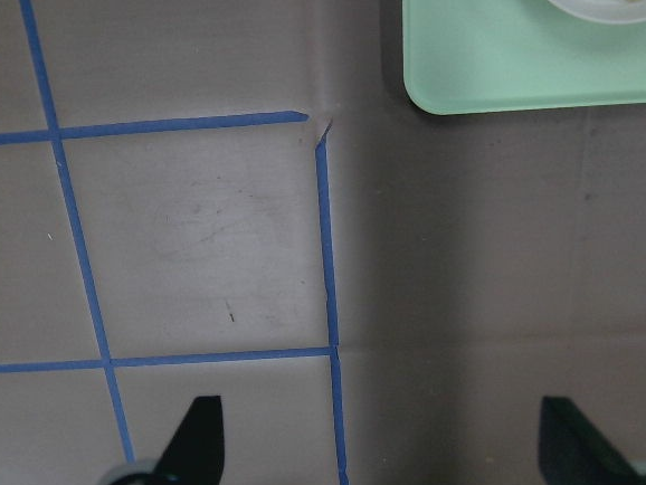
(1) I'd like the distance from the camera to point (x=202, y=224). In cm, please. Roughly is fine.
Solution: 49 centimetres.
(2) Depth of point (x=293, y=425) from the viewer, in cm? Roughly is fine.
Solution: 56 centimetres.
(3) Kindly provide the distance between point (x=306, y=294) and point (x=202, y=224). In cm, please. Roughly is fine.
Solution: 12 centimetres.
(4) Find the depth of point (x=533, y=444). In cm, please. Roughly is fine.
Solution: 56 centimetres.
(5) distance camera point (x=238, y=217)
In cm, please. Roughly is fine.
Solution: 49 centimetres.
(6) Depth of point (x=608, y=334) from the viewer, in cm? Roughly is fine.
Solution: 52 centimetres.
(7) What distance is point (x=374, y=322) from the camera at, in cm? Roughly is fine.
Solution: 52 centimetres.
(8) If I drew a straight line from point (x=374, y=322) to point (x=293, y=425), how long would it be, in cm? Roughly is fine.
Solution: 15 centimetres.
